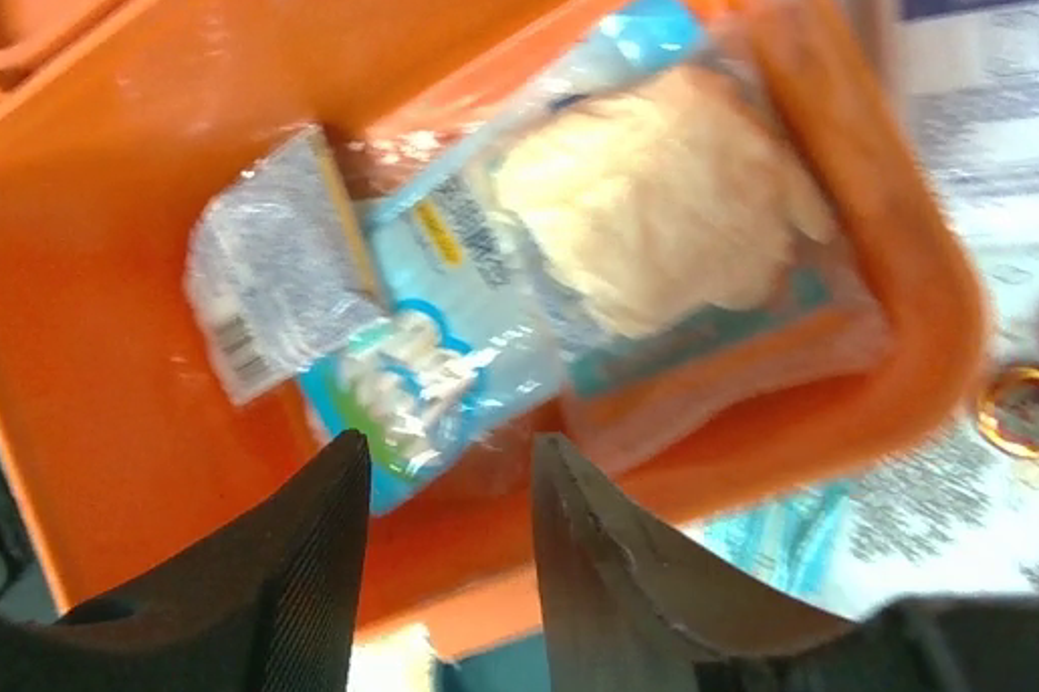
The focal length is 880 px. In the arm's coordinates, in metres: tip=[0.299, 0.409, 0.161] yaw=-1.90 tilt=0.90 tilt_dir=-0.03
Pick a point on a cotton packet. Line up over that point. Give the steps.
Cotton packet: at (668, 202)
Where the gripper would land: (602, 387)
Gap right in the image ≈ 0.021 m
Gap up in the image ≈ 0.057 m
Image right, in the arm's axes = (cos(yaw), sin(yaw)) = (cos(-1.90), sin(-1.90)) = (-0.323, -0.946)
Image up, in the arm's axes = (-sin(yaw), cos(yaw)) = (0.946, -0.323)
Move = gap right · image right + gap up · image up = 0.021 · (-0.323, -0.946) + 0.057 · (0.946, -0.323) = (0.047, -0.038) m
Goal = tip + move = (0.299, 0.409) + (0.047, -0.038) = (0.346, 0.371) m
Length of the move = √(0.047² + (-0.038)²) = 0.060 m
Already lined up (within 0.02 m)? 0.060 ≥ 0.02, so no
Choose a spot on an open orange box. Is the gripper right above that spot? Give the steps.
Open orange box: at (95, 374)
Where the gripper would land: (602, 387)
Gap right in the image ≈ -0.138 m
Gap up in the image ≈ 0.007 m
Image right, in the arm's axes = (cos(yaw), sin(yaw)) = (cos(-1.90), sin(-1.90)) = (-0.323, -0.946)
Image up, in the arm's axes = (-sin(yaw), cos(yaw)) = (0.946, -0.323)
Move = gap right · image right + gap up · image up = -0.138 · (-0.323, -0.946) + 0.007 · (0.946, -0.323) = (0.051, 0.128) m
Goal = tip + move = (0.299, 0.409) + (0.051, 0.128) = (0.350, 0.537) m
Length of the move = √(0.051² + 0.128²) = 0.138 m
Lined up (within 0.02 m)? 0.138 ≥ 0.02, so no
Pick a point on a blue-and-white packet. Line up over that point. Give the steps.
Blue-and-white packet: at (438, 378)
Where the gripper would land: (602, 387)
Gap right in the image ≈ -0.053 m
Gap up in the image ≈ 0.003 m
Image right, in the arm's axes = (cos(yaw), sin(yaw)) = (cos(-1.90), sin(-1.90)) = (-0.323, -0.946)
Image up, in the arm's axes = (-sin(yaw), cos(yaw)) = (0.946, -0.323)
Move = gap right · image right + gap up · image up = -0.053 · (-0.323, -0.946) + 0.003 · (0.946, -0.323) = (0.020, 0.049) m
Goal = tip + move = (0.299, 0.409) + (0.020, 0.049) = (0.319, 0.458) m
Length of the move = √(0.020² + 0.049²) = 0.053 m
Already lined up (within 0.02 m)? 0.053 ≥ 0.02, so no
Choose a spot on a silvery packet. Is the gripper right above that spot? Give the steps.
Silvery packet: at (273, 263)
Where the gripper would land: (602, 387)
Gap right in the image ≈ -0.107 m
Gap up in the image ≈ 0.041 m
Image right, in the arm's axes = (cos(yaw), sin(yaw)) = (cos(-1.90), sin(-1.90)) = (-0.323, -0.946)
Image up, in the arm's axes = (-sin(yaw), cos(yaw)) = (0.946, -0.323)
Move = gap right · image right + gap up · image up = -0.107 · (-0.323, -0.946) + 0.041 · (0.946, -0.323) = (0.073, 0.088) m
Goal = tip + move = (0.299, 0.409) + (0.073, 0.088) = (0.372, 0.497) m
Length of the move = √(0.073² + 0.088²) = 0.114 m
Lined up (within 0.02 m)? 0.114 ≥ 0.02, so no
